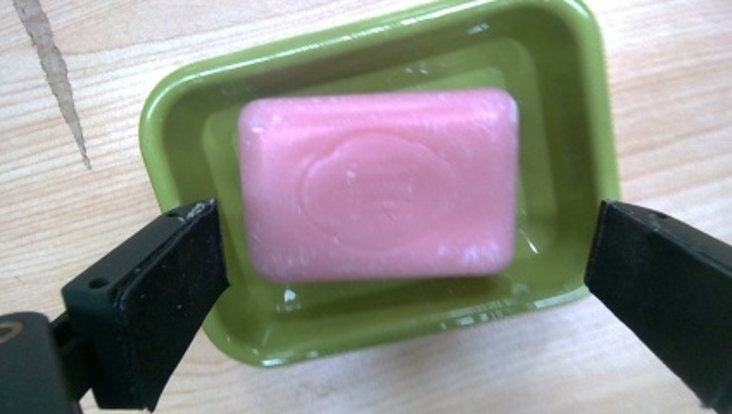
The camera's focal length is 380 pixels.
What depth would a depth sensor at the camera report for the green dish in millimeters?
105
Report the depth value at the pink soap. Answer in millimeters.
98
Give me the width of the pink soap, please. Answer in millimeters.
50
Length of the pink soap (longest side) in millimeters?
73
